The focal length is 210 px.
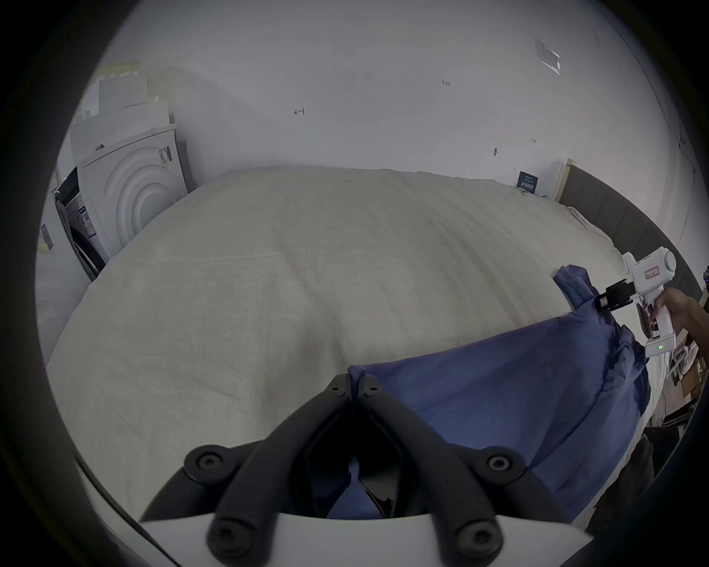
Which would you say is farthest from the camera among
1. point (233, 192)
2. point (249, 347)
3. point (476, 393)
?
point (233, 192)

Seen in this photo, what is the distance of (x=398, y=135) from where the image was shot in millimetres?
774

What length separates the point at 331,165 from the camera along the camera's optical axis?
0.866 m

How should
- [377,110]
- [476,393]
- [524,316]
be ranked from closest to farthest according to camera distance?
[476,393], [524,316], [377,110]

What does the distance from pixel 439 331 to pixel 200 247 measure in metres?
0.422

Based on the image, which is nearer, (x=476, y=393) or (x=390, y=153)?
(x=476, y=393)

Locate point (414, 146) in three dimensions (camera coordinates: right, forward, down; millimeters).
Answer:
(274, 808, -635)

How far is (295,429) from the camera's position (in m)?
0.060

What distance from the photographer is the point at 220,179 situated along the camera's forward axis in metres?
0.712

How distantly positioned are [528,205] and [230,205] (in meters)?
1.092

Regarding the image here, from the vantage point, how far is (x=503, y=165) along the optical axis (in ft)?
2.744

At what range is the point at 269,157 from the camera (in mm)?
811

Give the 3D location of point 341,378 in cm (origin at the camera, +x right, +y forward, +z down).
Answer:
(-0.7, 10.5, 5.0)

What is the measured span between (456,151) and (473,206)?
0.533 m

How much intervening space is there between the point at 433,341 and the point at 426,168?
946mm

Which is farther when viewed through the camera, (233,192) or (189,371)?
(233,192)

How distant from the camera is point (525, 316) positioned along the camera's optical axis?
240 millimetres

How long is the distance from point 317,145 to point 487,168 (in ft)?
2.873

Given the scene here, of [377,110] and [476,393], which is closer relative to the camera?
[476,393]

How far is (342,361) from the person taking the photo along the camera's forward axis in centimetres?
19.6

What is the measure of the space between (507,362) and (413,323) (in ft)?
0.382

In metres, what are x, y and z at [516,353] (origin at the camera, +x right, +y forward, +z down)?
(0.176, 0.177, 0.076)

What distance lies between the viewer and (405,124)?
0.739 m
